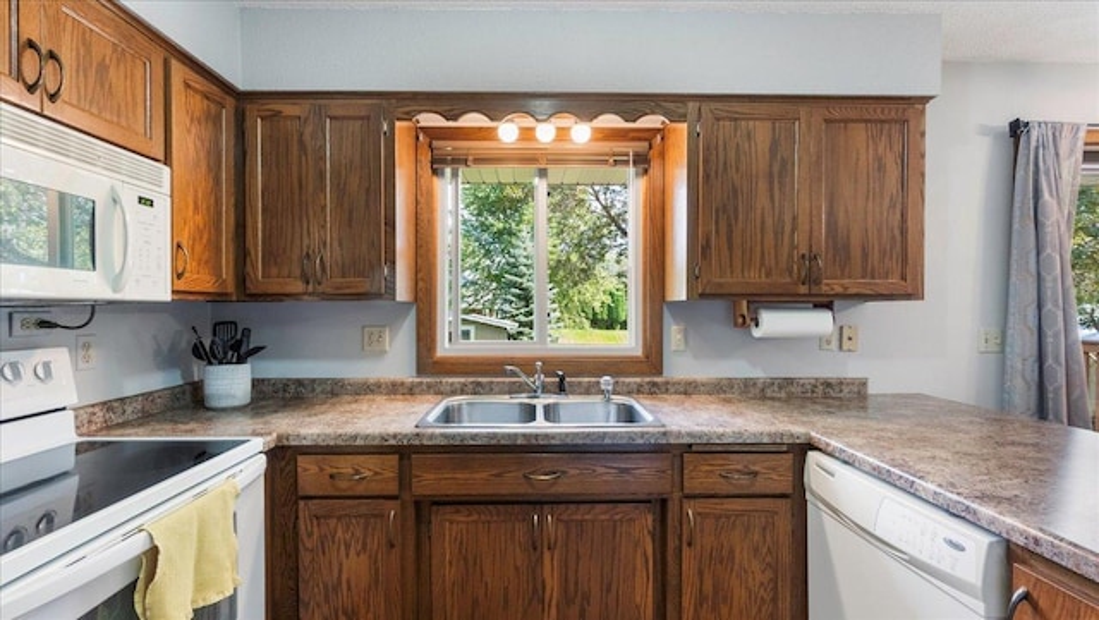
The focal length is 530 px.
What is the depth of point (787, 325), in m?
2.086
